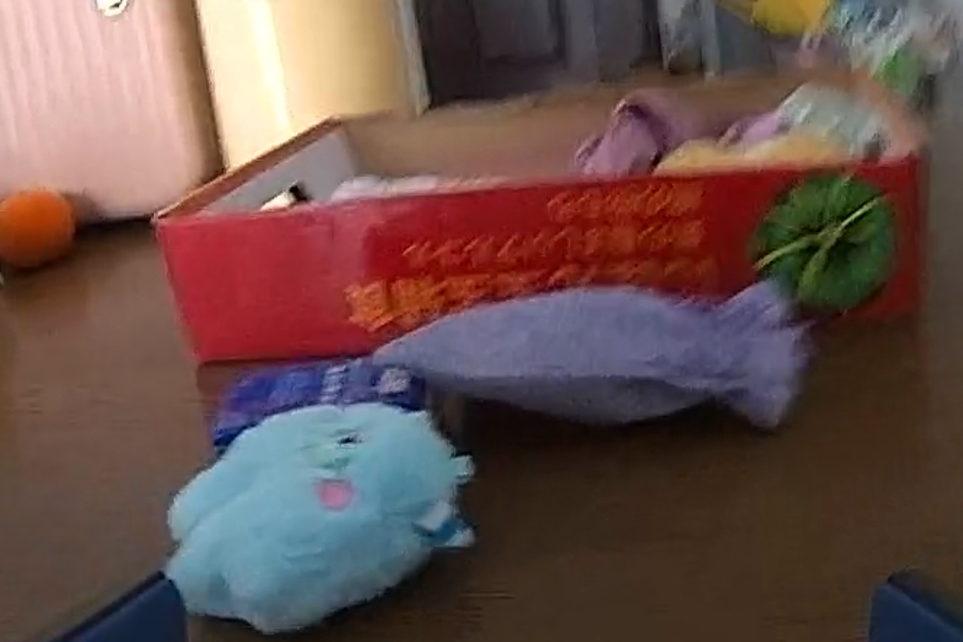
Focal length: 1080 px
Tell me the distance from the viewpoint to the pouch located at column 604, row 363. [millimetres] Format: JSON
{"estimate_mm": 342}
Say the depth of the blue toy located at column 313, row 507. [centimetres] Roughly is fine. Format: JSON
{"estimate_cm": 28}
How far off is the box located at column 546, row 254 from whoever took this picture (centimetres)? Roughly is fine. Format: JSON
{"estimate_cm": 43}
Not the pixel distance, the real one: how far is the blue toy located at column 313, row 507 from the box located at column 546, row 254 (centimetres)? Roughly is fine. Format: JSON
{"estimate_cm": 18}
